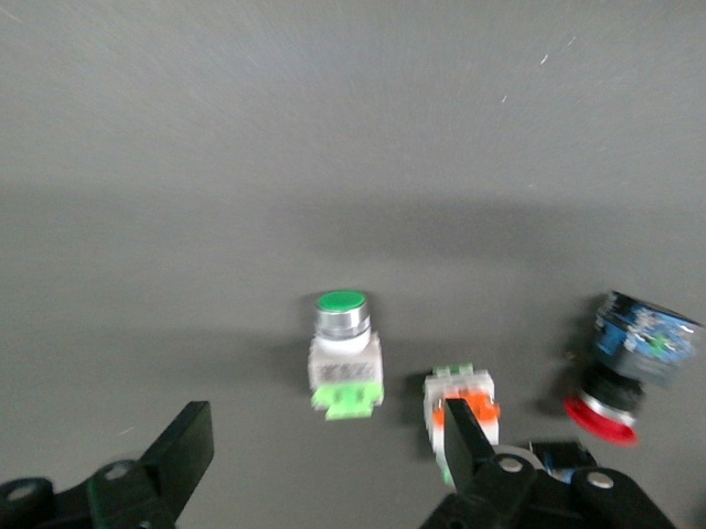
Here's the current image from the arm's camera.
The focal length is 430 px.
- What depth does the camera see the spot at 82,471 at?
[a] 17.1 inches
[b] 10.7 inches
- b
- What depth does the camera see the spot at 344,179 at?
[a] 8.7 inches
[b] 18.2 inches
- a
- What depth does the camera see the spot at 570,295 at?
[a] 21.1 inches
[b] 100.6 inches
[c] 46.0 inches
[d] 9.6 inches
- d
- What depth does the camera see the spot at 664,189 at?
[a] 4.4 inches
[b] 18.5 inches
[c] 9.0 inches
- c
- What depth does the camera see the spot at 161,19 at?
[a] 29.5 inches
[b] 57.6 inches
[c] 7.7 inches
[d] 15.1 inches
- c
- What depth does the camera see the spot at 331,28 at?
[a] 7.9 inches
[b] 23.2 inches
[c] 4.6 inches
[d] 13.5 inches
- a
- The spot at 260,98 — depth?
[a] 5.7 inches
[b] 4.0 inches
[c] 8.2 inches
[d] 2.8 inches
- c
